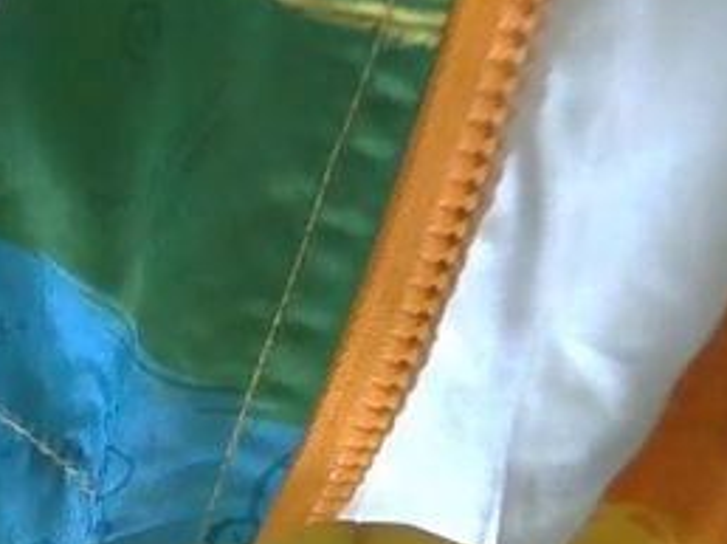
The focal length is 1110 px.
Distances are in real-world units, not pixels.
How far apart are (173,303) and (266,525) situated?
30 mm

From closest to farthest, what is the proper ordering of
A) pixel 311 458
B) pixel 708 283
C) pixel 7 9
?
1. pixel 708 283
2. pixel 311 458
3. pixel 7 9

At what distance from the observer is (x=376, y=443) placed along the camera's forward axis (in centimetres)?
13.5

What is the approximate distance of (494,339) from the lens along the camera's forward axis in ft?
0.411

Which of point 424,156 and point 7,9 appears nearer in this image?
point 424,156

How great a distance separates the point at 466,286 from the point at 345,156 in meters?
0.020

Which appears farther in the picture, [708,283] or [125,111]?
[125,111]

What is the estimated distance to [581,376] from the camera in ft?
0.390

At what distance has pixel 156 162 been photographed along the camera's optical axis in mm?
144

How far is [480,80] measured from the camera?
118 millimetres

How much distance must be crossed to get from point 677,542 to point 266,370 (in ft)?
0.176

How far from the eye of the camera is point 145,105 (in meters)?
0.145

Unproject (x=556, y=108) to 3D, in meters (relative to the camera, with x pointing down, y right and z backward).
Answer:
(-0.017, 0.020, -0.117)

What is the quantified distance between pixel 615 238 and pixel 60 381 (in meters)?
0.086

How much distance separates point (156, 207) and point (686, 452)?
0.238ft

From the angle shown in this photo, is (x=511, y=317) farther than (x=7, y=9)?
No

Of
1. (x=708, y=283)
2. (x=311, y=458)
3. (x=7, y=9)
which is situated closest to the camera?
(x=708, y=283)

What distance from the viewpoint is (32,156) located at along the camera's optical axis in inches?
6.29

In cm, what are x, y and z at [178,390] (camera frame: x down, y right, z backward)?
(1.4, -2.3, -13.9)

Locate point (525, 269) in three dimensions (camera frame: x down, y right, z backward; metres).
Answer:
(0.000, 0.018, -0.122)

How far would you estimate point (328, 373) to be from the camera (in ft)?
0.435

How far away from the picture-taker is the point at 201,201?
0.455 feet
